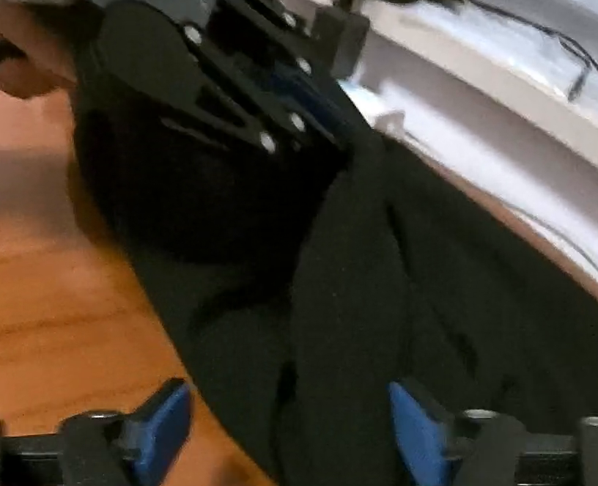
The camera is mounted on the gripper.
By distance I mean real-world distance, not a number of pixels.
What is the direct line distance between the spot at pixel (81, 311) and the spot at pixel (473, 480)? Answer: 20.2 centimetres
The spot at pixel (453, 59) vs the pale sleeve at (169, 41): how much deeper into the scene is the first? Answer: The camera can't see the pale sleeve from here.
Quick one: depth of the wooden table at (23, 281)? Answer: 23.5 centimetres
